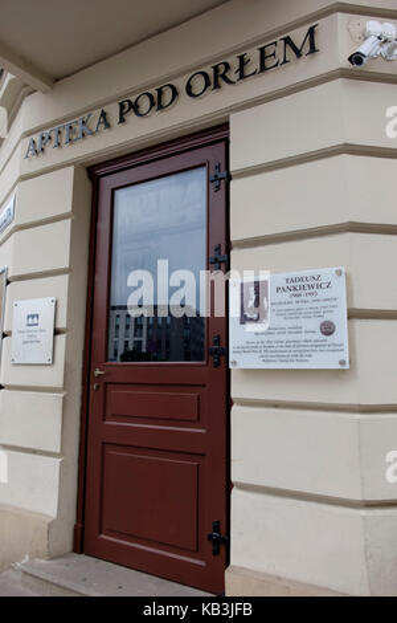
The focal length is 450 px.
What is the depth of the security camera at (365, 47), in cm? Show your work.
Endpoints: (380, 22), (357, 67)
Physical size: about 29.9 cm
Size in pixels = sqrt((380 - 357)^2 + (67 - 22)^2) = 51 px
Distance = focal length * physical size / size in pixels = 450 * 29.9 / 51 = 263.8 cm
